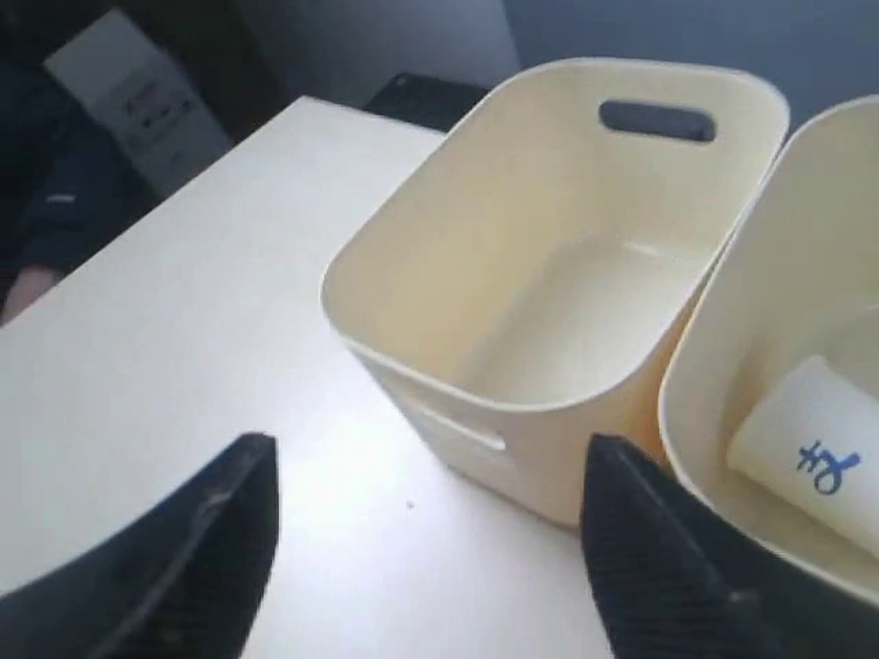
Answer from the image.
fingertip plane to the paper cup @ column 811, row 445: 15.6 cm
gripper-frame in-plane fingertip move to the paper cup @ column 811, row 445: 16.6 cm to the right, then 9.2 cm down
